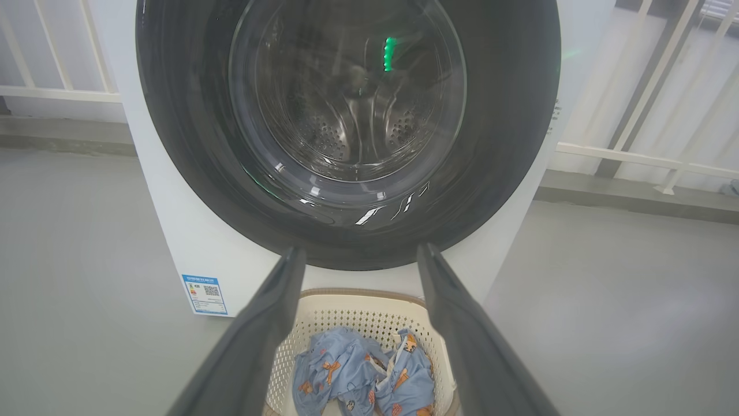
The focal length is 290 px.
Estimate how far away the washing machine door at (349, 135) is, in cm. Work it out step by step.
Actual size ≈ 45.9 cm
Endpoints: (159, 135), (544, 135)
Size in the image = 544 - 159 = 385 px
Depth = focal length * actual size / size in the image = 290 * 45.9 / 385 = 34.6 cm
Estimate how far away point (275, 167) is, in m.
0.408
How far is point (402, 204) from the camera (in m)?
0.410
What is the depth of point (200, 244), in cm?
46.5
